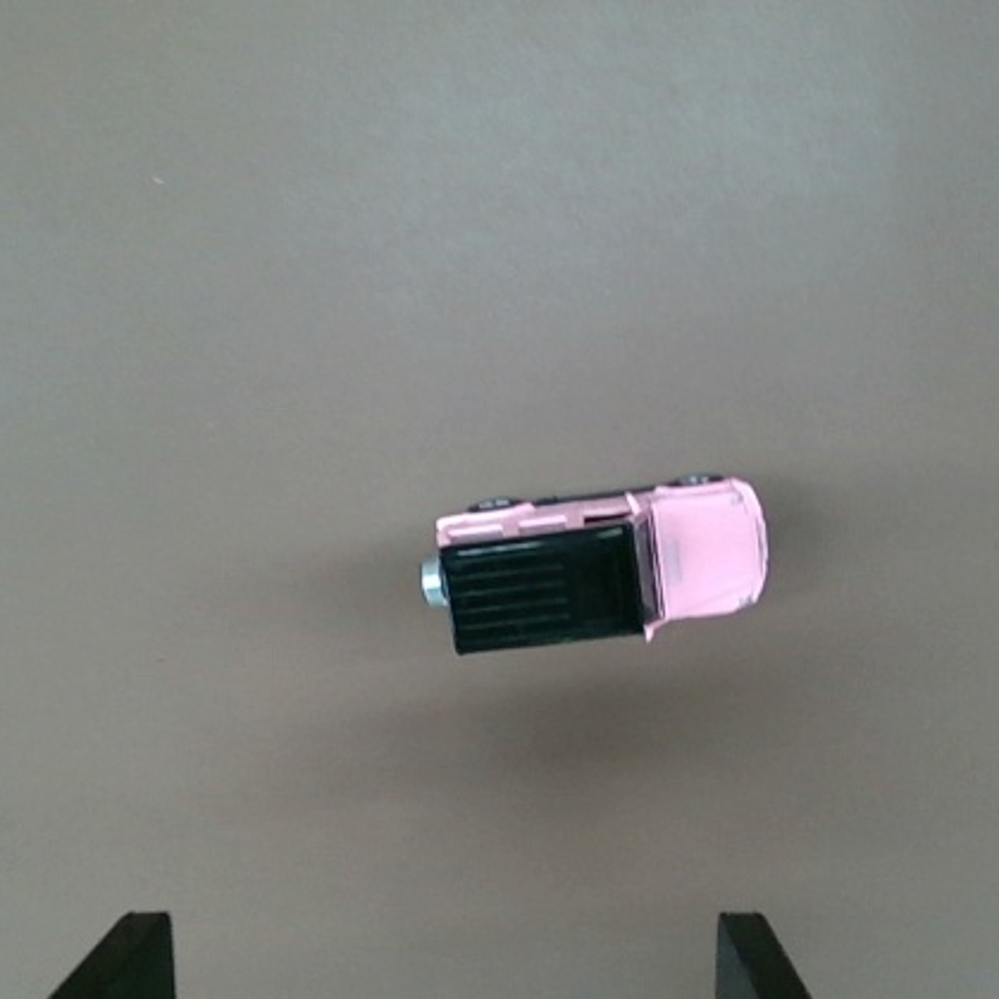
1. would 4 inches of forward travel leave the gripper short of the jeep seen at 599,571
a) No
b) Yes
b
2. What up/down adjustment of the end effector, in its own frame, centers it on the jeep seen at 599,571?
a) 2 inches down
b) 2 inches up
b
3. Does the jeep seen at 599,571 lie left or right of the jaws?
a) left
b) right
b
